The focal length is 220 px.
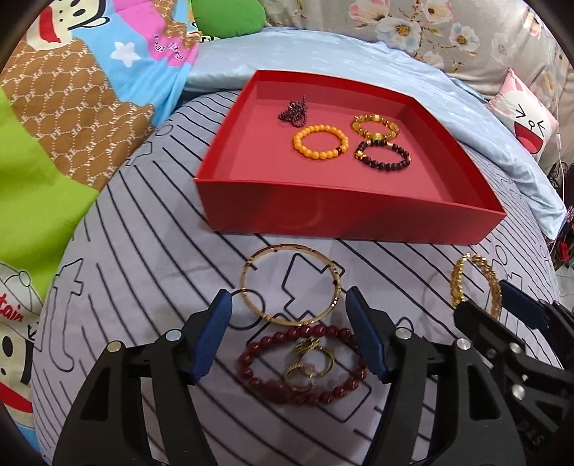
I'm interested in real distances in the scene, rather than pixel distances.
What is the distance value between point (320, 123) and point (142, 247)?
0.768 feet

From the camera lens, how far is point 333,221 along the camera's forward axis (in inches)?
5.35

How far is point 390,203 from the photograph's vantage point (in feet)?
0.390

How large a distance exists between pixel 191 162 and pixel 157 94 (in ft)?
0.605

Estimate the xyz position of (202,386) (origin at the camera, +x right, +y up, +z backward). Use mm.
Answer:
(-47, -85, -94)

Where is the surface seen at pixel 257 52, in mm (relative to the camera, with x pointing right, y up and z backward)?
(-63, 387, -355)

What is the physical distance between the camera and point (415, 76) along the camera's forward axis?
0.465m

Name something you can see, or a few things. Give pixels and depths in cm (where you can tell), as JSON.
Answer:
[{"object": "blanket", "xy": [341, 50], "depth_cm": 48.3}, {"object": "sheet", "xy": [151, 272], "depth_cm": 12.8}, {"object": "red box", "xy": [344, 212], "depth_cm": 12.8}, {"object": "dark maroon bead chain", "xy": [295, 110]}, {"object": "black bead bracelet", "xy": [383, 157]}, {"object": "dark red bead bracelet", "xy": [305, 362]}]

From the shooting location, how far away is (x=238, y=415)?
8.7 cm

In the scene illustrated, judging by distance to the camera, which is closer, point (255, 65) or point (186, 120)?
point (186, 120)

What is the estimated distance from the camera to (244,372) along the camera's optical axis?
0.100 metres

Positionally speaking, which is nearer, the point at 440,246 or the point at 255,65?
the point at 440,246

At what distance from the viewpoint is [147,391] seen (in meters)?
0.085

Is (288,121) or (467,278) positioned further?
(288,121)

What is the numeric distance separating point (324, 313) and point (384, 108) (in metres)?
0.310

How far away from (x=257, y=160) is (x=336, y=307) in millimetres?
144

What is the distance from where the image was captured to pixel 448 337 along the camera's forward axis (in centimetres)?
11.4

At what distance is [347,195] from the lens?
0.115m
